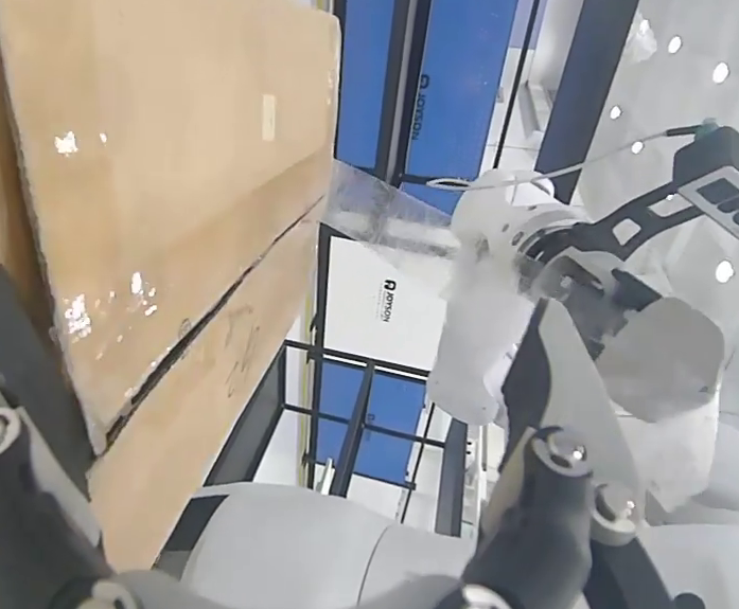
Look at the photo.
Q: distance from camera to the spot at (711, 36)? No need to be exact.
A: ~5.1 metres
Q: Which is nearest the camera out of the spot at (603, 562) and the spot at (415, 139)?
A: the spot at (603, 562)
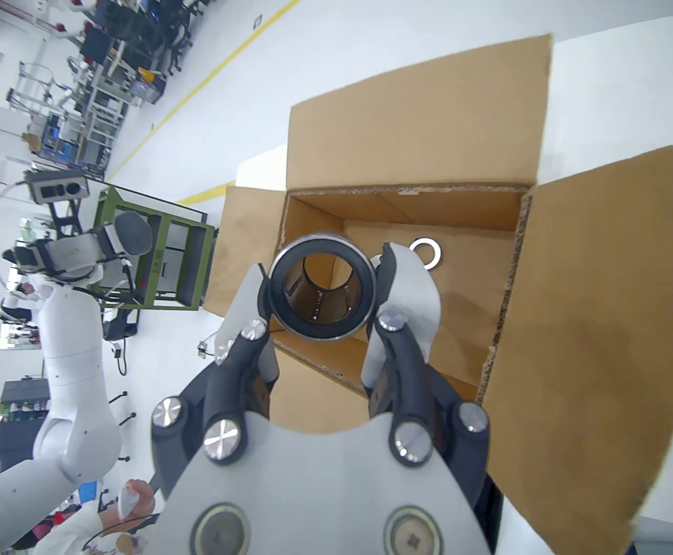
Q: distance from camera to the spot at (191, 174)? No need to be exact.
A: ~2.5 metres
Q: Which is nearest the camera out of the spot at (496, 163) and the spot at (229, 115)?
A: the spot at (496, 163)
